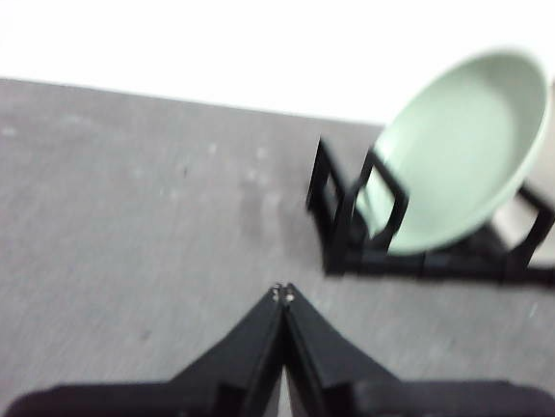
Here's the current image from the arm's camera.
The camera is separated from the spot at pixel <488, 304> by 38.3cm.
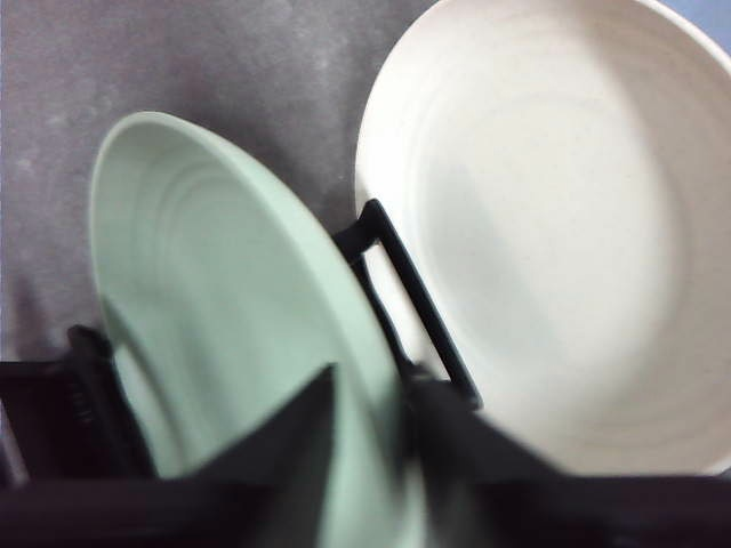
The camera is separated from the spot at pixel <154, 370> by 25.5cm.
